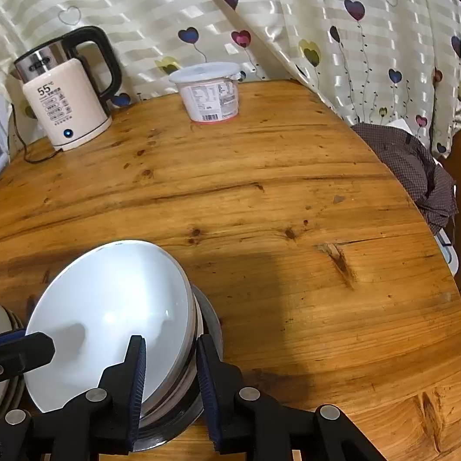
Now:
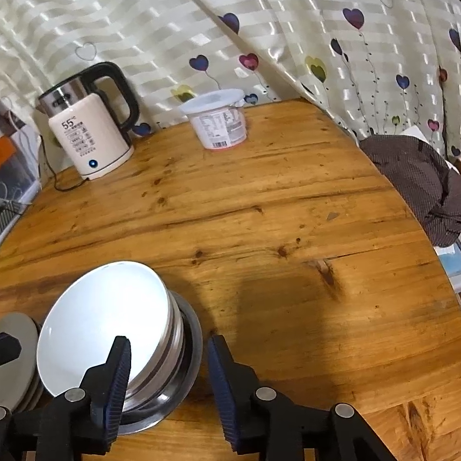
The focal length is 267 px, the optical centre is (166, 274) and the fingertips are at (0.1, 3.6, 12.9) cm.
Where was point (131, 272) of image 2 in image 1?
[139, 254]
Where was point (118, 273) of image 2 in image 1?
[123, 254]
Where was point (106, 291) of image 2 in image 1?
[108, 275]
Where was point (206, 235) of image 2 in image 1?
[202, 212]
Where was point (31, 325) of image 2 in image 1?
[4, 314]
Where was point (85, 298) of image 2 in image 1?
[83, 284]
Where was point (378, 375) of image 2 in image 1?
[395, 366]
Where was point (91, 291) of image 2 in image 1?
[91, 276]
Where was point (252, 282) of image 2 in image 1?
[260, 265]
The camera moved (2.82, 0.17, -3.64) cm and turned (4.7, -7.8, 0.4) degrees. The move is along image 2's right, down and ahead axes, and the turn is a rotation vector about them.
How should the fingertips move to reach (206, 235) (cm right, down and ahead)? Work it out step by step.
Match in image 1: (202, 212)
Lens distortion: small
With the camera's turn undone = (202, 212) rotated by (-4.7, 7.8, -0.4) degrees = (239, 233)
Parallax in x = 239 - 206 = 33 px
Pixels from centre = 239 - 166 = 73 px
Depth = (focal length * move right - pixels from centre * move ahead) / parallax = (267 * 2.82 - 73 * (-3.64)) / 33 = (752.94 - (-265.72)) / 33 = 1018.66 / 33 = 30.9 cm
Right of the camera = (x - centre x) * depth / focal length = (206 - 166) * 30.9 / 267 = 4.6 cm
Down from the camera = (y - centre y) * depth / focal length = (235 - 274) * 30.9 / 267 = -4.5 cm
From the fingertips = (right, down, depth) - fingertips = (4.6, -4.5, 30.9) - (0.1, 3.6, 12.9) = (4.5, -8.1, 18.0) cm
Between the fingers? no
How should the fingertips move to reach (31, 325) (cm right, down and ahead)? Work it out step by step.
Match in image 1: (4, 314)
Lens distortion: too large to triangulate
Depth by eye ≈ 27.7 cm
Right of the camera ≈ -15.5 cm
Down from the camera ≈ 6.0 cm
From the fingertips = (right, down, depth) - fingertips = (-15.5, 6.0, 27.7) - (0.1, 3.6, 12.9) = (-15.6, 2.4, 14.8) cm
Between the fingers? no
